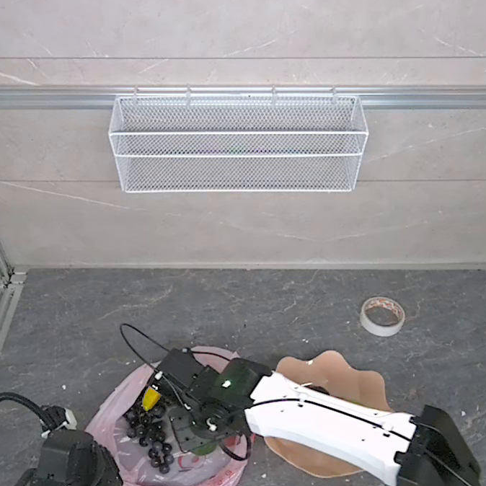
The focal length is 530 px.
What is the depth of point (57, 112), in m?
0.956
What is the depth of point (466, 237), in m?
1.199
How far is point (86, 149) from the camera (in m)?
1.023
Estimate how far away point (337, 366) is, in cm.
99.6
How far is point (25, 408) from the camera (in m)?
0.690
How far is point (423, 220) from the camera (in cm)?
116.9
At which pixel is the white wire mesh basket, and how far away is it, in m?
(157, 153), 0.894 m
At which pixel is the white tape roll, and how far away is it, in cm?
(367, 326), 110.8 cm
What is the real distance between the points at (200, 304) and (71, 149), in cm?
41.2
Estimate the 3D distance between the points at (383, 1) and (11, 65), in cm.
62.1
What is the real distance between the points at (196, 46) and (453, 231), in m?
0.694
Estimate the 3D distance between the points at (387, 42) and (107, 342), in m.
0.761
